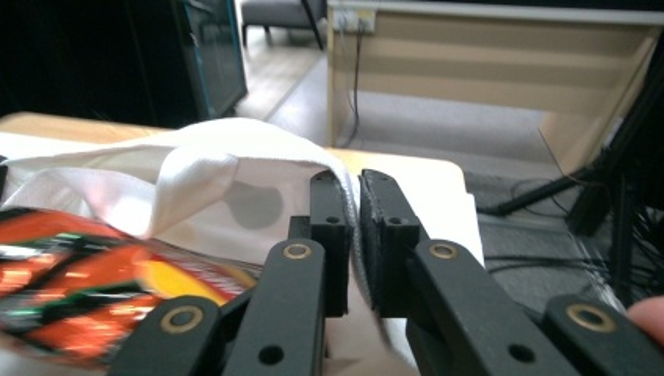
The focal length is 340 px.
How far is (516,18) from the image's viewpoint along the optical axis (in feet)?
4.119

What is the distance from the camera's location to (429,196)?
0.411 metres

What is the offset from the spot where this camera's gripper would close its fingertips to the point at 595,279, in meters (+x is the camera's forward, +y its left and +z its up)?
(1.040, -0.894, -0.308)

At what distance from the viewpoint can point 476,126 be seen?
202.2cm

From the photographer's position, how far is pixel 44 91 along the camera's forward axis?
4.022ft

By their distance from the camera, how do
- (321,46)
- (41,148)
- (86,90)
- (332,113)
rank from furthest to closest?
(321,46) > (332,113) > (86,90) > (41,148)

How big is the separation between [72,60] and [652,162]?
2.008 meters

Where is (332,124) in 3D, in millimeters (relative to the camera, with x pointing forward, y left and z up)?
(1733, -8, 320)

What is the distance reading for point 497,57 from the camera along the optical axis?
1.373 meters

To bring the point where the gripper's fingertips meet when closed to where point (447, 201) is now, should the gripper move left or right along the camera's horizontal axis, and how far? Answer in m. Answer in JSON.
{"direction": "right", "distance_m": 0.129}

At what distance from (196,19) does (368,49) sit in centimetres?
78.4

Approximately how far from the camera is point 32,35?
45.15 inches

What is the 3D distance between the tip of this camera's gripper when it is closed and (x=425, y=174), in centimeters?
38.5

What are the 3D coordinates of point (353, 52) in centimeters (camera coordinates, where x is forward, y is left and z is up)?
(145.5, -9.4, 57.8)

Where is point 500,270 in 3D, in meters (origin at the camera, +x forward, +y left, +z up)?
(1.199, -0.599, -0.293)

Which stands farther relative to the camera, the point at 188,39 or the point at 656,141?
the point at 188,39

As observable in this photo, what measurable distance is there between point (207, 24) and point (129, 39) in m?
0.415

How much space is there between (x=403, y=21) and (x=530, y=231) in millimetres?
975

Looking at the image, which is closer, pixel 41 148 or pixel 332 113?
pixel 41 148

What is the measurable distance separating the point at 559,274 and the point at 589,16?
2.988 ft

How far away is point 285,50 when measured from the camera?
10.364 ft

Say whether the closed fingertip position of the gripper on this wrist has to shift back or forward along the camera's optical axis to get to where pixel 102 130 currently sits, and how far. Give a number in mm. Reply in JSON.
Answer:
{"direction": "forward", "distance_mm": 455}

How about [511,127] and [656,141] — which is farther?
[511,127]

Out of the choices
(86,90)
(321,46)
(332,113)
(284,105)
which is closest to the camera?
(86,90)

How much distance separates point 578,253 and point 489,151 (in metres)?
0.708

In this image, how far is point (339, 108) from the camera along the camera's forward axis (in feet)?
5.642

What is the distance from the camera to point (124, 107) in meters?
1.420
